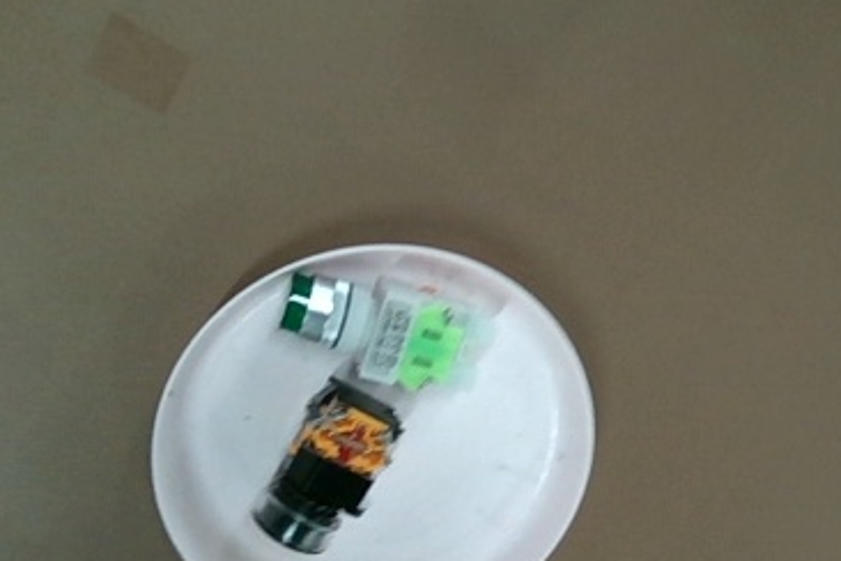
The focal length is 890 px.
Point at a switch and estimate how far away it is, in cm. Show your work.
Pixel: (327, 470)
Edges: (290, 549), (369, 393)
Size in pixels = √((369 - 290)² + (549 - 393)²) = 175 px
True size ≈ 7.1 cm
Distance from the camera = focal length × true size / size in pixels = 890 × 7.1 / 175 = 36.1 cm
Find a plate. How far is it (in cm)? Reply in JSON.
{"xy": [467, 504], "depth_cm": 41.3}
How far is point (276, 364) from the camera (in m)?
0.37
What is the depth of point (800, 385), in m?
0.44
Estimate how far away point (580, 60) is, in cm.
35.7
